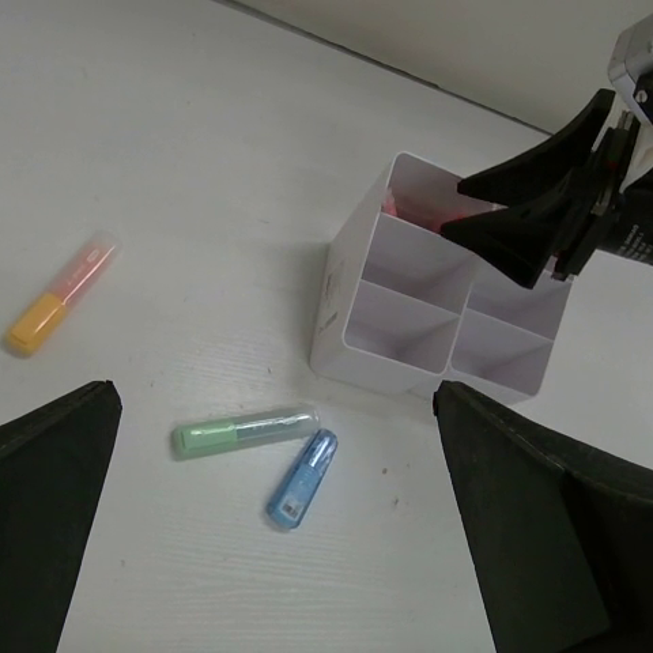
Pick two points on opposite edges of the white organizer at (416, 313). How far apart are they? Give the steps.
Real size ≈ 21.0 cm
Edge pixels: (330, 254), (559, 321)
Size in pixels = √((559 - 330)² + (321 - 254)²) = 239 px
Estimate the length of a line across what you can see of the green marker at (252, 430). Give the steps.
Real size ≈ 12.0 cm
Edge pixels: (172, 444), (319, 419)
Size in pixels = √((319 - 172)² + (444 - 419)²) = 149 px
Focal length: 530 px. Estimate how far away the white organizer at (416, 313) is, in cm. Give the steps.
Distance from the camera = focal length × real size / size in pixels = 530 × 21.0 / 239 = 46.6 cm
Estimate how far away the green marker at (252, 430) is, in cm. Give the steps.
Distance from the camera = focal length × real size / size in pixels = 530 × 12.0 / 149 = 42.7 cm
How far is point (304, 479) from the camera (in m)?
0.414
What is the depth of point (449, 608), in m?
0.430
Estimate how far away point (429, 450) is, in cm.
47.7
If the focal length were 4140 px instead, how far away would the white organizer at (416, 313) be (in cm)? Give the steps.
Distance from the camera = focal length × real size / size in pixels = 4140 × 21.0 / 239 = 363.8 cm
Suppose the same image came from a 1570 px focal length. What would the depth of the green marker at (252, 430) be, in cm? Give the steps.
Distance from the camera = focal length × real size / size in pixels = 1570 × 12.0 / 149 = 126.4 cm
